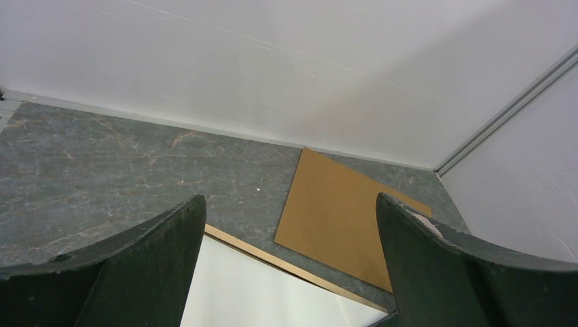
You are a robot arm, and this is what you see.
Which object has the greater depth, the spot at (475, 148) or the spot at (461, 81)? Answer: the spot at (475, 148)
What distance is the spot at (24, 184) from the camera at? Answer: 467 mm
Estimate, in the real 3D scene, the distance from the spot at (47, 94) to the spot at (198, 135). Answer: 301 mm
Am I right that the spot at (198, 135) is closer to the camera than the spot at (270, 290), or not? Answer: nope
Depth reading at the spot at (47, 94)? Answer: 587 mm
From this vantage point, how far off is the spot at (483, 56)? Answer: 693 mm
